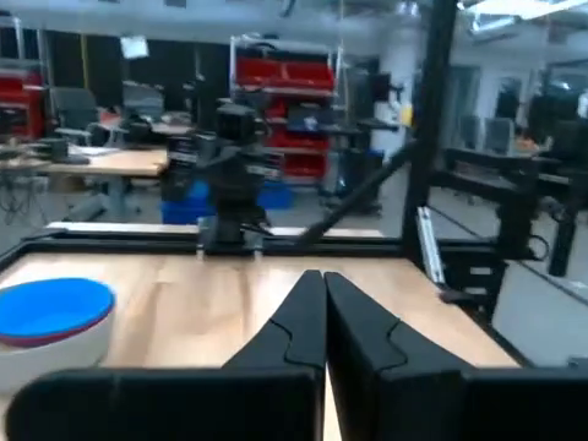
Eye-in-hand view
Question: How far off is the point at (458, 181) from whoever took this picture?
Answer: It's about 0.87 meters away.

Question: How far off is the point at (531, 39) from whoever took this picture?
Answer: It's about 4.37 meters away.

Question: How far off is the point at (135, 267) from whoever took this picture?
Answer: It's about 0.67 meters away.

